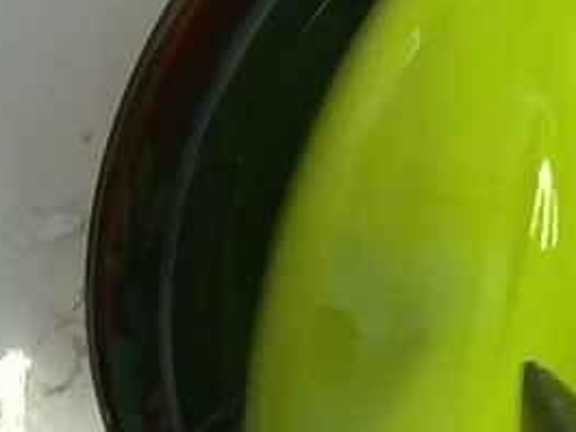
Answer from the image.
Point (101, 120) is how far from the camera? 15.3cm
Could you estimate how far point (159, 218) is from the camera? 11.8cm
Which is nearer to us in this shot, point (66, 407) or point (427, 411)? Point (427, 411)
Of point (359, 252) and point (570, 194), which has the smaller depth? Point (359, 252)
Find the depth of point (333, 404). 10.9cm
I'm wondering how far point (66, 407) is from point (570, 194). 10.1cm
